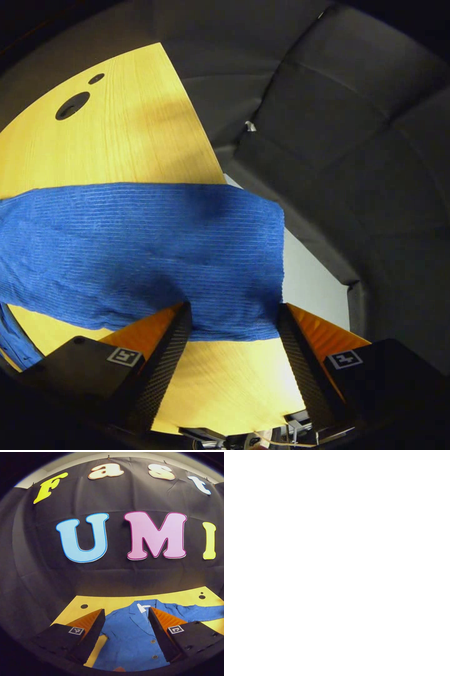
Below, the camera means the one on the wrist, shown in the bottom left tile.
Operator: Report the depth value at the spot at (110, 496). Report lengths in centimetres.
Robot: approx. 39.5 cm
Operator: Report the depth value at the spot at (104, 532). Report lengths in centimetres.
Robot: approx. 48.1 cm
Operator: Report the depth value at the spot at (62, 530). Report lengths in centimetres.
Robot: approx. 50.8 cm
